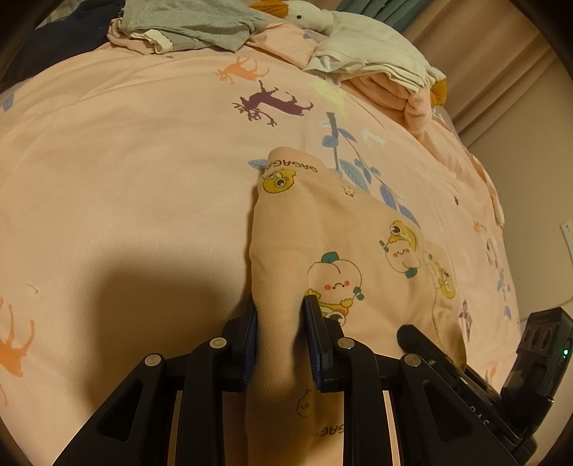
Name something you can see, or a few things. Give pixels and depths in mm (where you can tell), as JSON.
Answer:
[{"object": "plush duck", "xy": [304, 13]}, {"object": "grey garment", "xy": [193, 21]}, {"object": "pink bedspread", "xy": [125, 172], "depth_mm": 112}]

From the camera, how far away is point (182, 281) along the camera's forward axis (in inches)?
4.13

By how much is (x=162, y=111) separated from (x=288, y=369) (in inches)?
8.38

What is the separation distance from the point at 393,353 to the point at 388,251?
0.244 feet

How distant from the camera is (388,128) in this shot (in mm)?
344

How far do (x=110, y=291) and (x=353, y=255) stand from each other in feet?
0.458

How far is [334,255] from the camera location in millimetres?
128

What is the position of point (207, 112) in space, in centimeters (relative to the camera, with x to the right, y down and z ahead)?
(-7.2, -12.3, 16.9)

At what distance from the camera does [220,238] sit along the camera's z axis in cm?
12.5

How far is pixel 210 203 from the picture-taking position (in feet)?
0.433

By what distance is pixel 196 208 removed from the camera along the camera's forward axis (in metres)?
0.126

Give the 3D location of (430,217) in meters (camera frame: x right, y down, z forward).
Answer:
(0.211, -0.043, 0.274)

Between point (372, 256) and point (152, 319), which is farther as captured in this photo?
point (372, 256)

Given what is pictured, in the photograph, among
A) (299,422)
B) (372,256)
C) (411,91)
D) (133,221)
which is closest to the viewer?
(299,422)

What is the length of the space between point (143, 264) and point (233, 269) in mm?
50

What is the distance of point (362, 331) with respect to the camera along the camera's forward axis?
4.86 inches

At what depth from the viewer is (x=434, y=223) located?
10.70 inches

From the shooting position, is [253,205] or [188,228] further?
[253,205]
